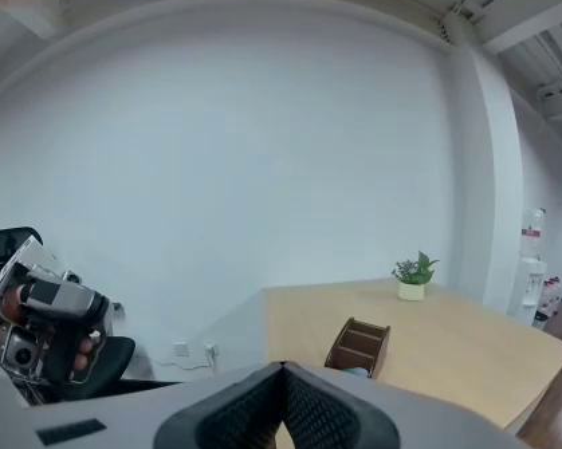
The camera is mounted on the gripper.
Which object has the greater depth, the small potted plant at x=412, y=276 or the organizer at x=357, y=349?
=> The small potted plant
What's the distance to point x=346, y=145 from the camera position?
=> About 1.105 m
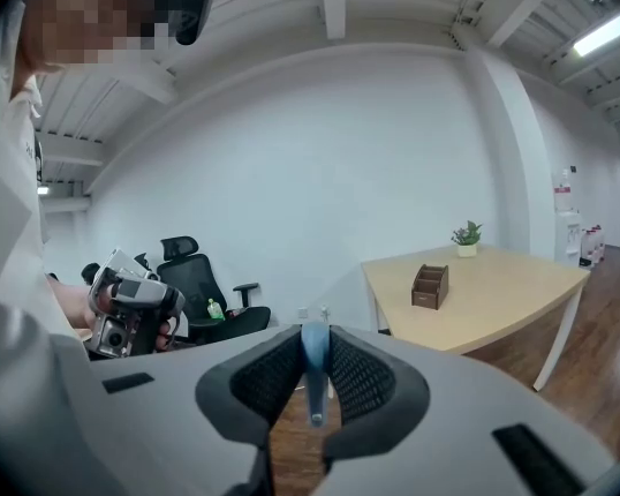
Which object has the greater depth, point x=296, y=102 or the utility knife at x=315, y=381?
=> Point x=296, y=102
What's the distance to point x=440, y=143 from the camera position?
=> About 1.045 m
